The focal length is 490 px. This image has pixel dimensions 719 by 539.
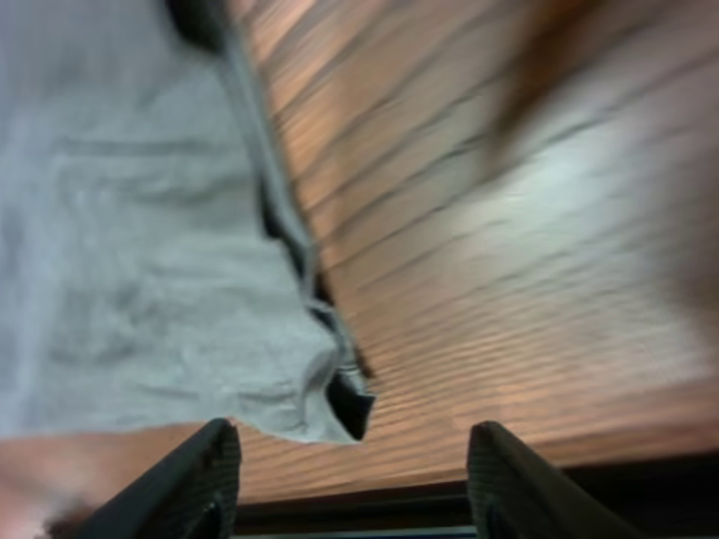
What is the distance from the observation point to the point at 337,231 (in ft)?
0.425

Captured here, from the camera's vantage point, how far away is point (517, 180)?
0.107 metres

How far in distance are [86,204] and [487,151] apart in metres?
0.116

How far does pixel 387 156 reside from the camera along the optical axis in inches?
4.33

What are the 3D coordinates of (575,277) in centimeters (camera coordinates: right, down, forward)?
(5.4, 0.2, 12.3)

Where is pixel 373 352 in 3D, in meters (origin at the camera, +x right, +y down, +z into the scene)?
(0.005, 0.028, 0.164)

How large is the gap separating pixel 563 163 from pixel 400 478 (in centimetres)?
17.8

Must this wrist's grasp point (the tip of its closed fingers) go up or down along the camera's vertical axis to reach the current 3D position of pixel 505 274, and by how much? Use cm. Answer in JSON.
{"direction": "up", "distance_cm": 3.3}

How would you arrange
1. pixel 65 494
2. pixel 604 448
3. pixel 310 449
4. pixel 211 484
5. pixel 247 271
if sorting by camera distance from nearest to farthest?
pixel 211 484, pixel 247 271, pixel 604 448, pixel 310 449, pixel 65 494

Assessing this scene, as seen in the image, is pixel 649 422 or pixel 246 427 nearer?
pixel 649 422

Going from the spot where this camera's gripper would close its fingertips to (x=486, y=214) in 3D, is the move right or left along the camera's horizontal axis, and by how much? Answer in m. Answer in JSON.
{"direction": "right", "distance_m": 0.032}

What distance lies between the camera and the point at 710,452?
16.3 centimetres

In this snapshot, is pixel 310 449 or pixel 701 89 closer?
pixel 701 89

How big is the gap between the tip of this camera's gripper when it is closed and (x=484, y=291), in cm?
5.9

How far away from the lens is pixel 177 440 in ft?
0.845

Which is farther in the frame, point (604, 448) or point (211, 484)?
point (604, 448)

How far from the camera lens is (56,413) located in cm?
26.3

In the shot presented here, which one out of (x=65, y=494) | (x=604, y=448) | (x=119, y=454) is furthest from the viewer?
(x=65, y=494)

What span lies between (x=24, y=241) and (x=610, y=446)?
0.217 metres

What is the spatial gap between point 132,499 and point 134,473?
301 millimetres

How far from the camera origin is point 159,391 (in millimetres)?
213

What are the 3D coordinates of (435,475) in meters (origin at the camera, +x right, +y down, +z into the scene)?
(0.034, 0.094, 0.221)

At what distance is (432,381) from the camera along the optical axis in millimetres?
169

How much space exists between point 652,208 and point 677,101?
0.97 inches

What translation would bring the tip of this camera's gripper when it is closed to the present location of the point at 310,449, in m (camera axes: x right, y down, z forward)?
(-0.021, 0.051, 0.135)

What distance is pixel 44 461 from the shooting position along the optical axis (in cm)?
34.7
